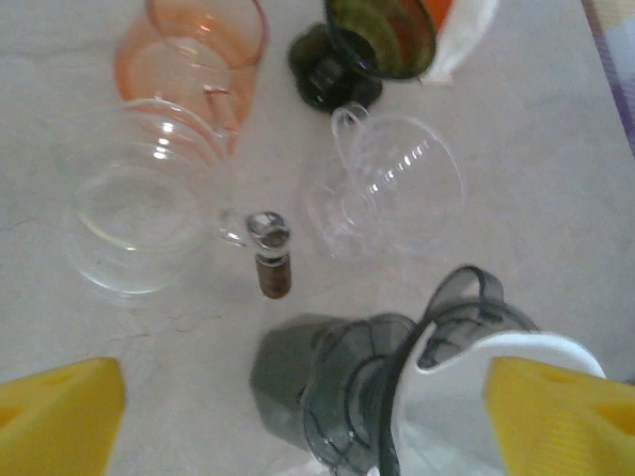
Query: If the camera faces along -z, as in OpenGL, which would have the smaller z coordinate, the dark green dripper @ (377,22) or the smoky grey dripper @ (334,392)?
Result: the dark green dripper
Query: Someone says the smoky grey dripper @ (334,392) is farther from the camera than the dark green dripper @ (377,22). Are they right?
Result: no
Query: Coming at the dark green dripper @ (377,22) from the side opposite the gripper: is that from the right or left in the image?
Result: right
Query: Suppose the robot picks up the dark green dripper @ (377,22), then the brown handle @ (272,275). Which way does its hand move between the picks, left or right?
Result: left
